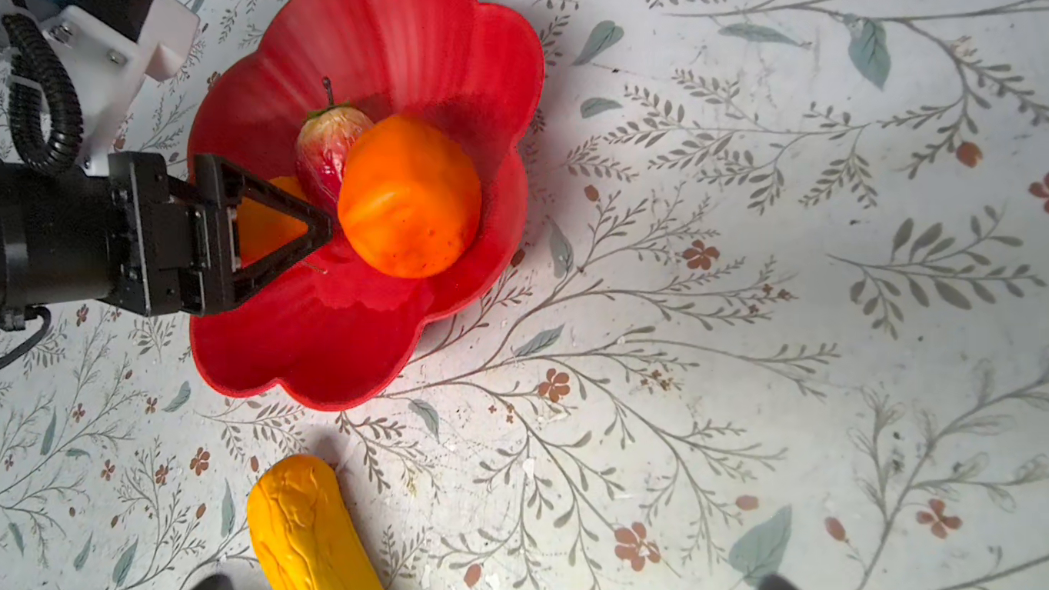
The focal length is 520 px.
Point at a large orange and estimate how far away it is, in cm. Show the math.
Pixel: (411, 185)
Edges: (343, 183), (480, 213)
Apparent size = sqrt((480 - 343)^2 + (213 - 183)^2) = 140 px
Physical size ≈ 6.6 cm
Distance from the camera = focal length * physical size / apparent size = 520 * 6.6 / 140 = 24.5 cm
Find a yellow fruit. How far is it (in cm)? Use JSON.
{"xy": [304, 538], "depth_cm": 24.7}
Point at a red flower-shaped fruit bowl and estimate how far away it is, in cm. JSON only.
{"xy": [417, 50], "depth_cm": 31.9}
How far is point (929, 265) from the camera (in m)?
0.206
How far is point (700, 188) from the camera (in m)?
0.251
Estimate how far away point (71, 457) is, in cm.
39.3
